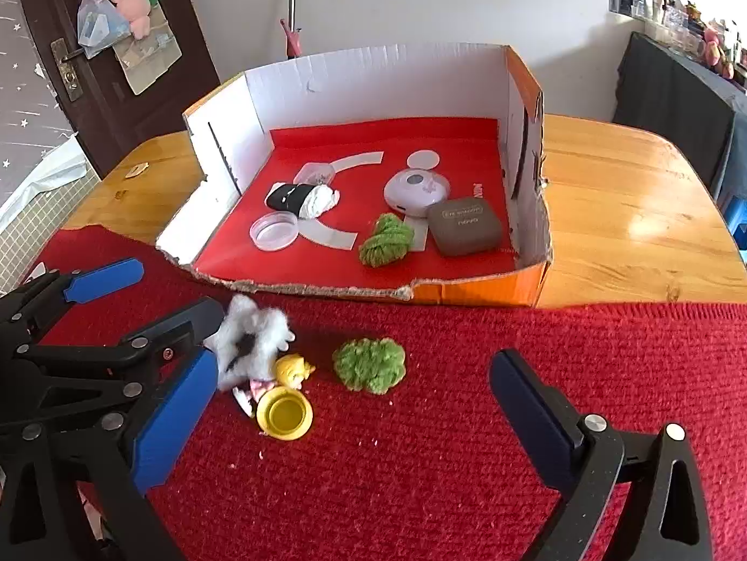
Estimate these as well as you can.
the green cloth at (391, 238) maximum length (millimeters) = 37
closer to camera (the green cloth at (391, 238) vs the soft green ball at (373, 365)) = soft green ball
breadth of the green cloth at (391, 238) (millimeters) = 25
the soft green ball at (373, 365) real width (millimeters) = 37
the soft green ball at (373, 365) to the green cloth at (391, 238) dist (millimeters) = 87
